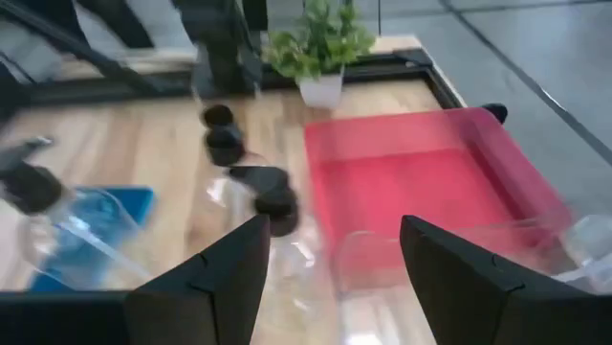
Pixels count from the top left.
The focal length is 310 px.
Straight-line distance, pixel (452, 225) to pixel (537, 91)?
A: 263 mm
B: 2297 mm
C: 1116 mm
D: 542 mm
B: 2297 mm
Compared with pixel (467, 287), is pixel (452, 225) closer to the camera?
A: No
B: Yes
A: No
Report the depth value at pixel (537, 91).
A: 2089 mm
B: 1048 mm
A: 2089 mm
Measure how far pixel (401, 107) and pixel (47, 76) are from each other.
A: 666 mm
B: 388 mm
A: 666 mm
